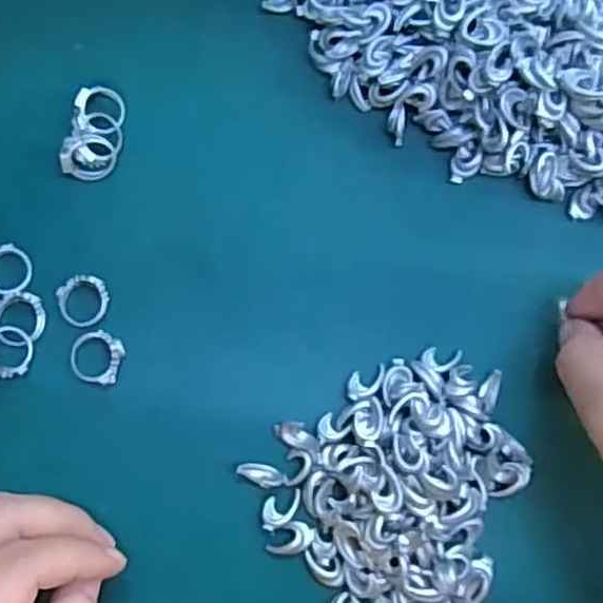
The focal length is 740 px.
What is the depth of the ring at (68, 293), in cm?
31.8
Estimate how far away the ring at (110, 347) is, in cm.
31.4
